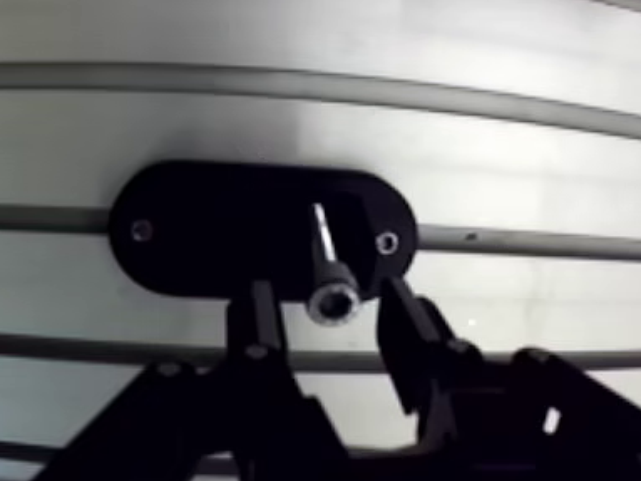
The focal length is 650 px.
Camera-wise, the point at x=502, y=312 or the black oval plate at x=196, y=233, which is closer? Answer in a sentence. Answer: From the camera's viewpoint, the closer of the point at x=502, y=312 and the black oval plate at x=196, y=233 is the black oval plate at x=196, y=233.
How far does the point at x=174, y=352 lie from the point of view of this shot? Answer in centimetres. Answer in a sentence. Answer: The point at x=174, y=352 is at a depth of 23.1 cm.
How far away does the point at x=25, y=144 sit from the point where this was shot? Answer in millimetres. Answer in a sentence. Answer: The range from the camera to the point at x=25, y=144 is 199 mm.
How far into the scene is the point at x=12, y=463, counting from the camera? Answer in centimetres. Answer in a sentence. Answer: From the viewpoint of this photo, the point at x=12, y=463 is 23.3 cm away.
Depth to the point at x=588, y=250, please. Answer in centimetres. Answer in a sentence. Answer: From the viewpoint of this photo, the point at x=588, y=250 is 24.9 cm away.
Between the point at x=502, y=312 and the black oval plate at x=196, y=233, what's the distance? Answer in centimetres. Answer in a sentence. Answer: The vector from the point at x=502, y=312 to the black oval plate at x=196, y=233 has a length of 12.3 cm.
